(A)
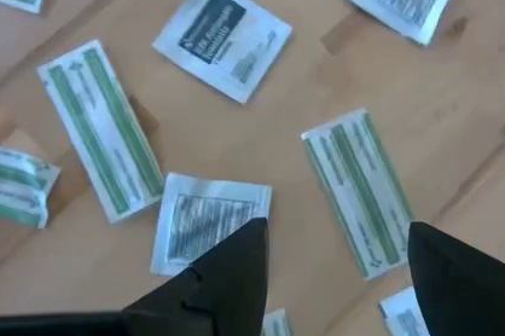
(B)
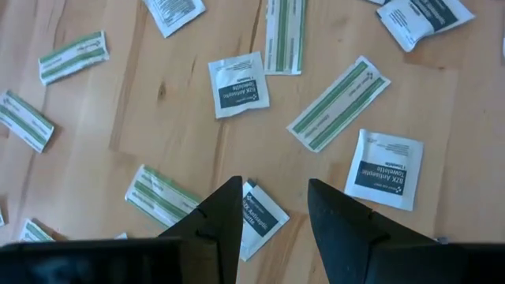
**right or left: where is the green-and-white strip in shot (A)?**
left

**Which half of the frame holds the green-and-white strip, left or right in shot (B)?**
right

